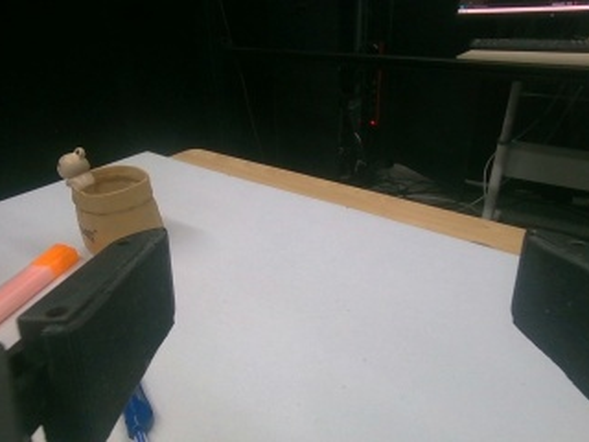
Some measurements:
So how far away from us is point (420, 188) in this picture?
Around 214.3 centimetres

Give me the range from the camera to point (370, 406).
Around 25.0 centimetres

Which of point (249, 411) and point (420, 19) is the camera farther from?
Point (420, 19)

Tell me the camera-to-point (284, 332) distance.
Around 30.9 centimetres

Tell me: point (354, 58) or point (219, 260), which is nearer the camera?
Point (219, 260)

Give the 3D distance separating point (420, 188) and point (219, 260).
Around 191.0 centimetres

